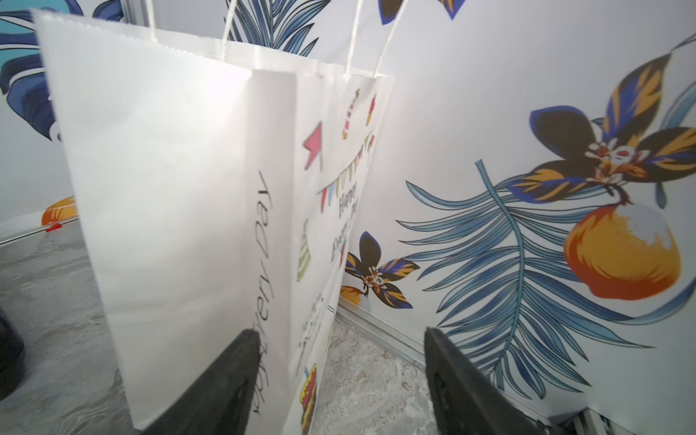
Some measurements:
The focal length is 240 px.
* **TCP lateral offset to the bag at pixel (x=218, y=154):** 0.06 m left
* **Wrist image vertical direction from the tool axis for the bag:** Up
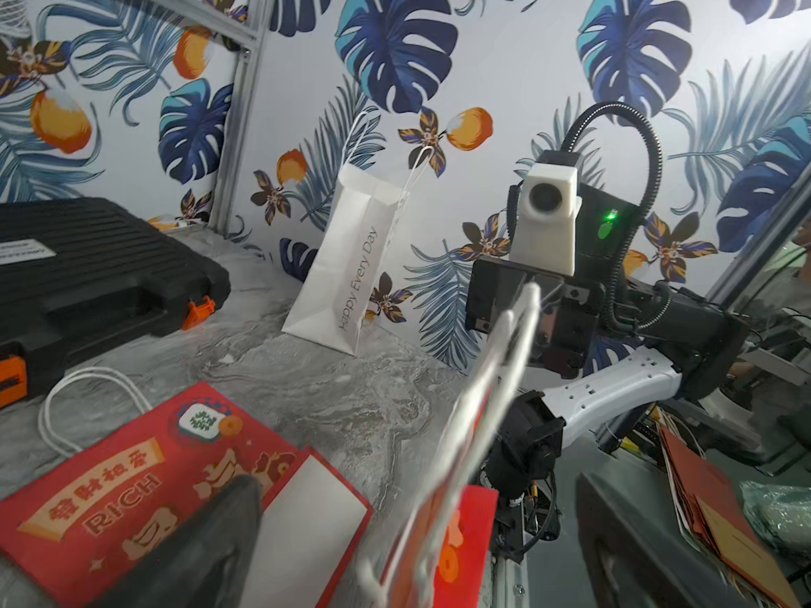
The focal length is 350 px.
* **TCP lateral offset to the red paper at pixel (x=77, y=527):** 0.29 m left
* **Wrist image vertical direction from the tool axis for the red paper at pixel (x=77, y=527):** Down
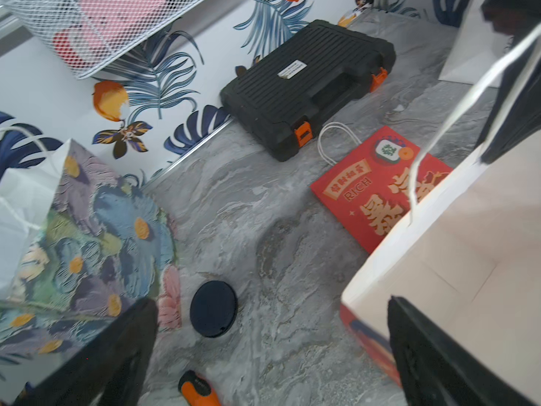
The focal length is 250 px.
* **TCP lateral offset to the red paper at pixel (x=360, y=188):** 0.17 m right
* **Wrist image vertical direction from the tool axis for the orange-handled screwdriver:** Down
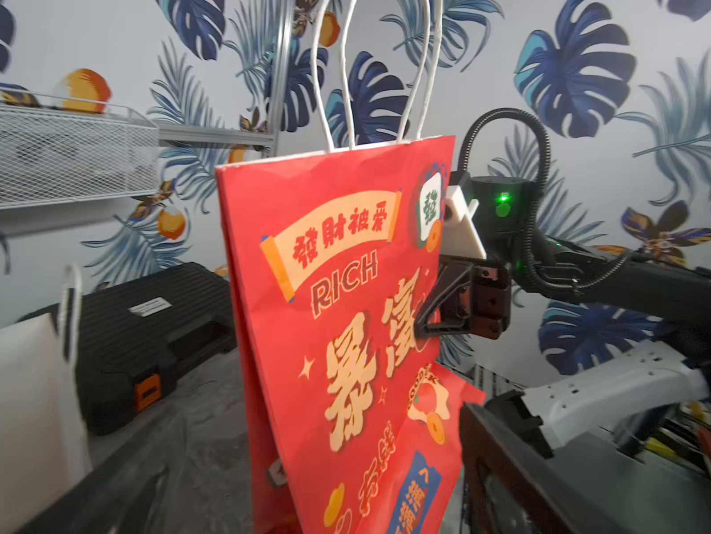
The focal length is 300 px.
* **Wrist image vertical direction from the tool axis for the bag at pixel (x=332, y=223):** Up
